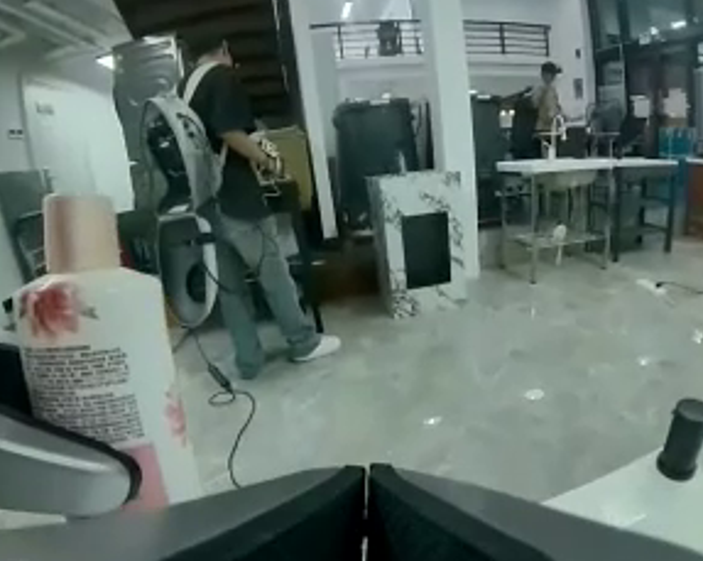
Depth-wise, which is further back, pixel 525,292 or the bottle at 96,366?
Pixel 525,292
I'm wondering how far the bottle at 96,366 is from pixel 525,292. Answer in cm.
239 cm
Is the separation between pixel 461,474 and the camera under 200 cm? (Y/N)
Y
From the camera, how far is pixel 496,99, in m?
2.52 m
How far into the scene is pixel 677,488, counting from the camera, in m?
0.28 m
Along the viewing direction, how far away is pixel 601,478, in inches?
13 in
